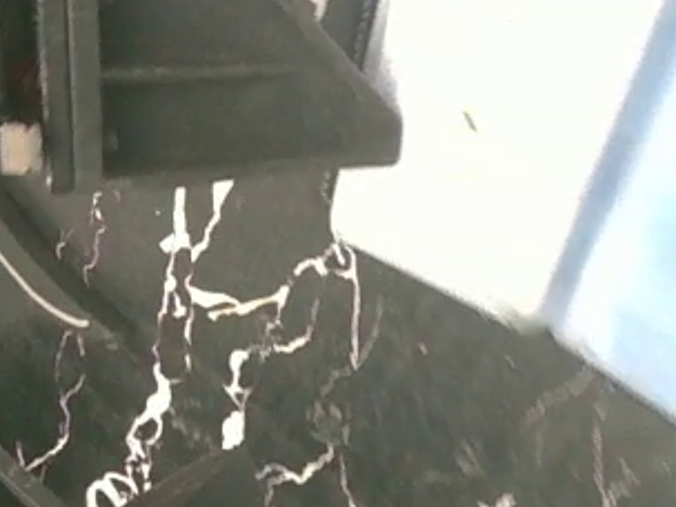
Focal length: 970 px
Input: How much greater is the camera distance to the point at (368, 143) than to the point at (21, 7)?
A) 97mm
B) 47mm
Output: B)
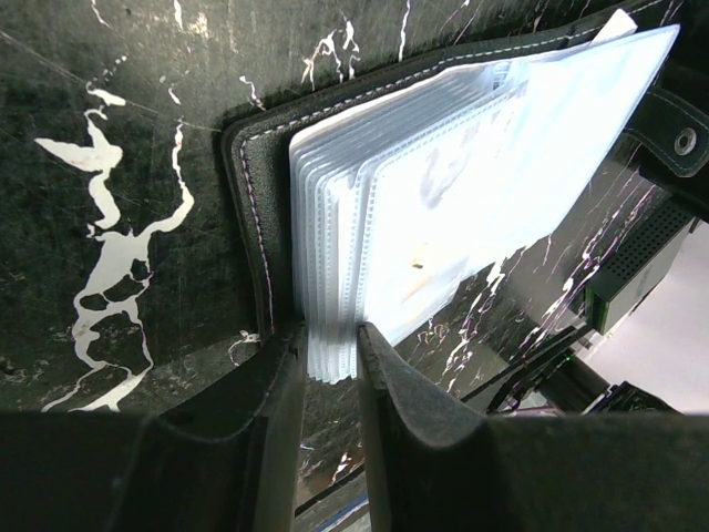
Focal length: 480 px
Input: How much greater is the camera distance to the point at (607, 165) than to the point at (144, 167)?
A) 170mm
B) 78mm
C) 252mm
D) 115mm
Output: A)
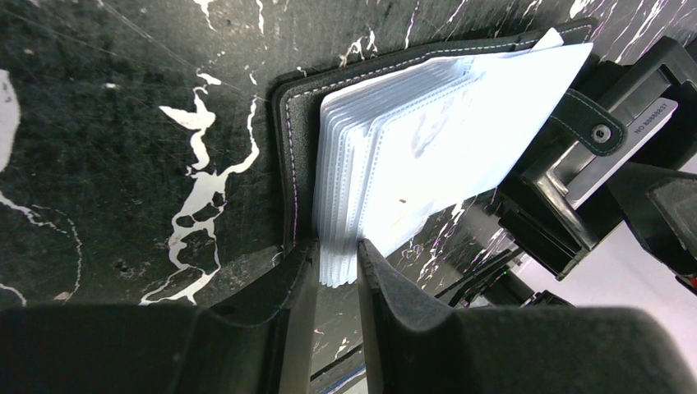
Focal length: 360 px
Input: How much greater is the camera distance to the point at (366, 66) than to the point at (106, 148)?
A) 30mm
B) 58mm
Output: A)
